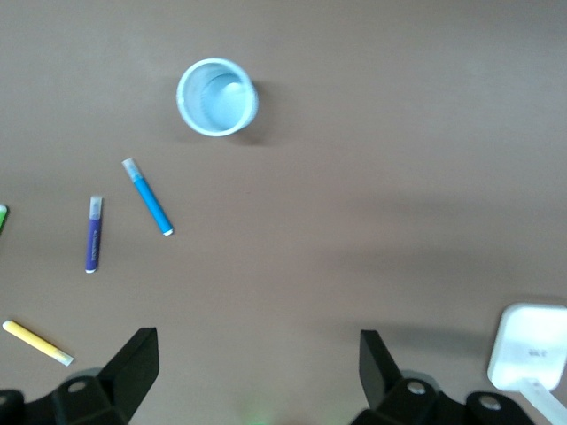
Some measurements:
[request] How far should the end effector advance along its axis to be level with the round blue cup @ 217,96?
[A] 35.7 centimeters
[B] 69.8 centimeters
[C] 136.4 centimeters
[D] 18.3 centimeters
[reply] A
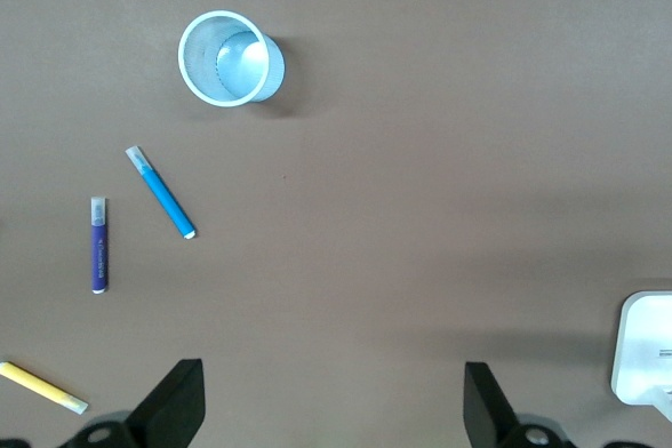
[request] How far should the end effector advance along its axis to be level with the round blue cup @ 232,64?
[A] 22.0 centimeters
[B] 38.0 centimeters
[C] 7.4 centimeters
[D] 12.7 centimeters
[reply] B
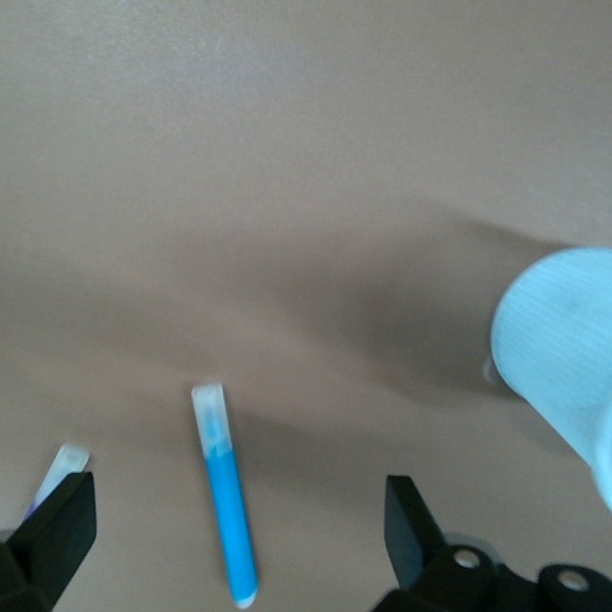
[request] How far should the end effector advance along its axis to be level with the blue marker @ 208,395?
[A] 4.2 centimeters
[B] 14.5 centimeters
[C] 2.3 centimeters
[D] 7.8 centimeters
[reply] D
